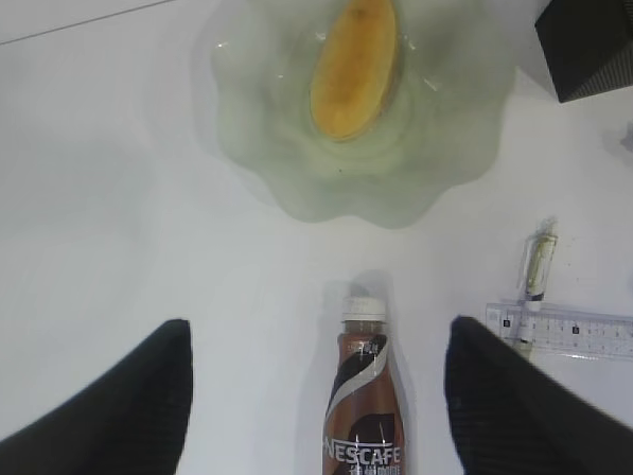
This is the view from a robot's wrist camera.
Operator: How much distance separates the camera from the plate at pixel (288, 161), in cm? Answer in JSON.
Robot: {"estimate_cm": 41.0}
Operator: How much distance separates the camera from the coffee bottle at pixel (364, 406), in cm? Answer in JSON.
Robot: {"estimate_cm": 35.8}
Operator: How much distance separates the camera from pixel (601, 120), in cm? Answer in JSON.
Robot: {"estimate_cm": 42.2}
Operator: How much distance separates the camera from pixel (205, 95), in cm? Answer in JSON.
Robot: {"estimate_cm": 44.1}
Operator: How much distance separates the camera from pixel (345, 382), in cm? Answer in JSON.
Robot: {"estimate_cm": 36.9}
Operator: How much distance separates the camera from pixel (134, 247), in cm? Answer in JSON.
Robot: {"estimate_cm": 42.9}
